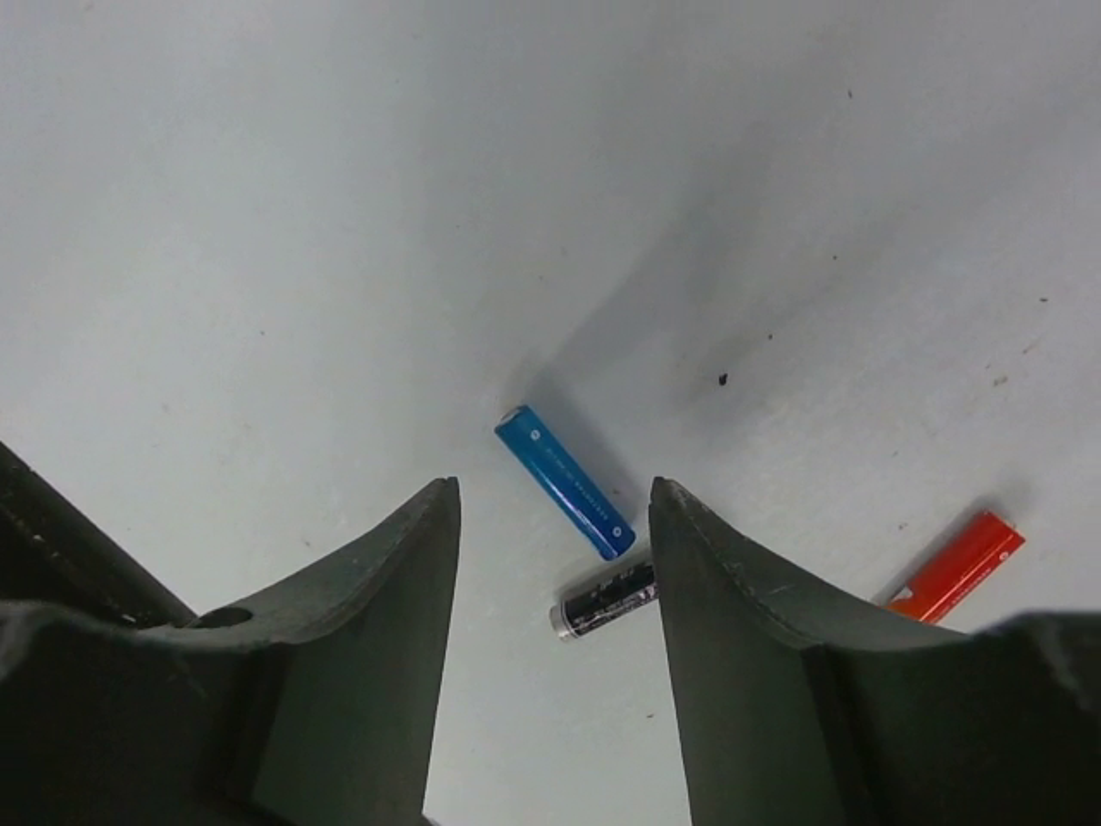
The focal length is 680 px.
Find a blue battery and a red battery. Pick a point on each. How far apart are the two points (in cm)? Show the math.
Blue battery: pixel (522, 429), depth: about 15.7 cm
Red battery: pixel (988, 541), depth: about 15.4 cm
Offset across the image: about 11.1 cm
Depth offset = 15.7 - 15.4 = 0.3 cm
Straight-line distance = sqrt(offset across the image^2 + depth offset^2) = sqrt(11.1^2 + 0.3^2) = 11.1 cm
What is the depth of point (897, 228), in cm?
14.4
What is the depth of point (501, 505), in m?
0.17
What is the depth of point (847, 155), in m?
0.14
